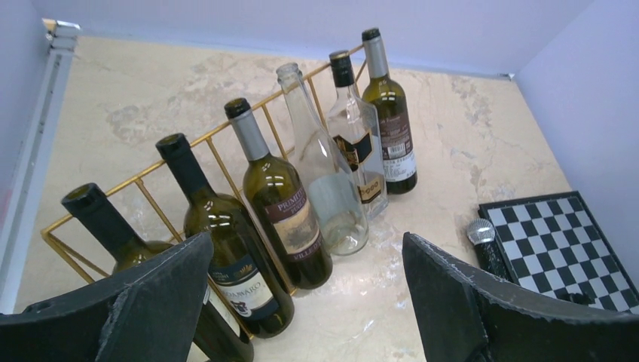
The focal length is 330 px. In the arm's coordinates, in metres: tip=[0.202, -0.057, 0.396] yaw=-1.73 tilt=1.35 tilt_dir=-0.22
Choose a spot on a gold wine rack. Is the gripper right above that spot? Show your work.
Gold wine rack: at (67, 253)
Going straight down, the gripper lands at: (252, 315)
Offset right in the image ~ -0.184 m
Offset up in the image ~ 0.037 m
Image right, in the arm's axes = (cos(yaw), sin(yaw)) = (cos(-1.73), sin(-1.73)) = (-0.159, -0.987)
Image up, in the arm's axes = (-sin(yaw), cos(yaw)) = (0.987, -0.159)
Move = offset right * image right + offset up * image up = -0.184 * (-0.159, -0.987) + 0.037 * (0.987, -0.159) = (0.066, 0.176) m
Target = tip + move = (0.202, -0.057) + (0.066, 0.176) = (0.268, 0.119) m
Length of the move = sqrt(0.066**2 + 0.176**2) = 0.188 m
Lined up (within 0.02 m)? 0.188 >= 0.02, so no
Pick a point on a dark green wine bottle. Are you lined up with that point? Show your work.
Dark green wine bottle: at (273, 188)
Going straight down, the gripper lands at: (252, 315)
Offset right in the image ~ 0.003 m
Offset up in the image ~ 0.133 m
Image right, in the arm's axes = (cos(yaw), sin(yaw)) = (cos(-1.73), sin(-1.73)) = (-0.159, -0.987)
Image up, in the arm's axes = (-sin(yaw), cos(yaw)) = (0.987, -0.159)
Move = offset right * image right + offset up * image up = 0.003 * (-0.159, -0.987) + 0.133 * (0.987, -0.159) = (0.131, -0.024) m
Target = tip + move = (0.202, -0.057) + (0.131, -0.024) = (0.333, -0.081) m
Length of the move = sqrt(0.131**2 + (-0.024)**2) = 0.133 m
Lined up (within 0.02 m)? 0.133 >= 0.02, so no
